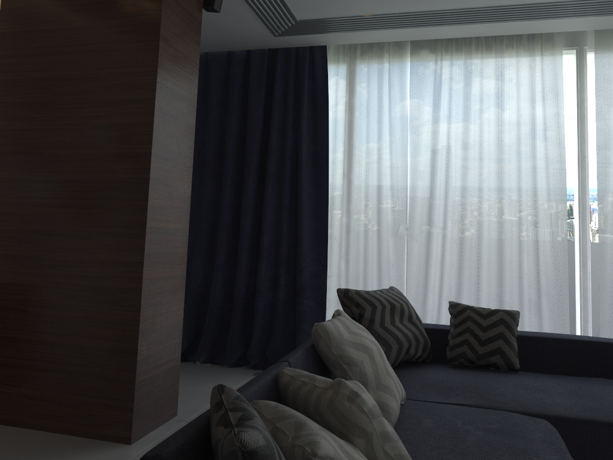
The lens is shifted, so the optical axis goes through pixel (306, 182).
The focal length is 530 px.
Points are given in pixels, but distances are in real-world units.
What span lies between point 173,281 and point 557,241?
8.63 ft

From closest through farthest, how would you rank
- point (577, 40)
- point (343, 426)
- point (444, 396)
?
point (343, 426) → point (444, 396) → point (577, 40)

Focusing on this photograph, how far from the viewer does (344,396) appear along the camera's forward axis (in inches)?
52.5

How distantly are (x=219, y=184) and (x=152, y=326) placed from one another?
182 cm

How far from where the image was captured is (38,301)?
276 centimetres

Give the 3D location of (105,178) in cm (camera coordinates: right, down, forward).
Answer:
(-104, -2, 274)

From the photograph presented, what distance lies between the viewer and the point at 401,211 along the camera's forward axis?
13.2 ft

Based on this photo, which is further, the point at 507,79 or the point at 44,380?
the point at 507,79

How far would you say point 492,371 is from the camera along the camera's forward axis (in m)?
2.92

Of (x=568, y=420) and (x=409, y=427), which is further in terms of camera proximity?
(x=568, y=420)

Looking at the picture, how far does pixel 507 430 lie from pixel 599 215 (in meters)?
2.14

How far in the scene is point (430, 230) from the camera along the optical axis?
389 centimetres

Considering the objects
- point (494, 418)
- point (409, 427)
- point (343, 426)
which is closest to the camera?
point (343, 426)

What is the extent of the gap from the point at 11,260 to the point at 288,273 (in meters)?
1.99

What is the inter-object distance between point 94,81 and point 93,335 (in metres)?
1.32

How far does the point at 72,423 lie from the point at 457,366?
2075 mm

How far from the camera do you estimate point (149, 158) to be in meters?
2.68

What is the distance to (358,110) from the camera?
422cm

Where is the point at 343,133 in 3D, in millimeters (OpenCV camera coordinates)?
(296, -398, 4248)

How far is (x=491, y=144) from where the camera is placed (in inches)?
155

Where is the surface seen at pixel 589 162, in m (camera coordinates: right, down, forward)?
(2.08, -0.15, 3.88)

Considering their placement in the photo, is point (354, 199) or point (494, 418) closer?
point (494, 418)

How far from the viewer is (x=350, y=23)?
3.74m
